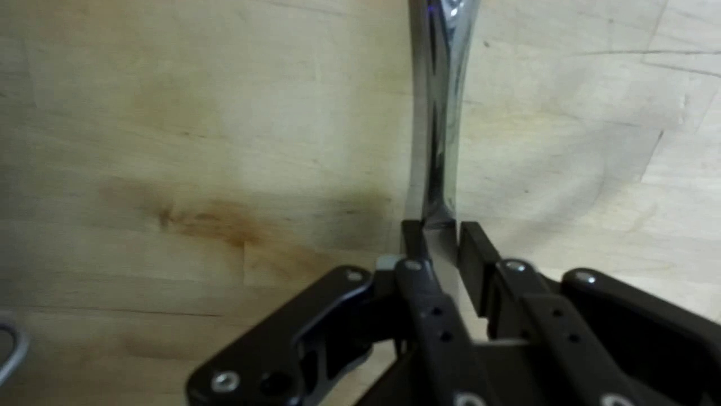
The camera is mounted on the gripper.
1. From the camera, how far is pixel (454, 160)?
16.5cm.
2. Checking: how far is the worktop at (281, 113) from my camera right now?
15.6cm.
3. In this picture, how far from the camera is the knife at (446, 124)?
15.4cm.
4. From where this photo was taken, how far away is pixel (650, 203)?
18.3cm.
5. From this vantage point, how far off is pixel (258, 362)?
8.7cm.
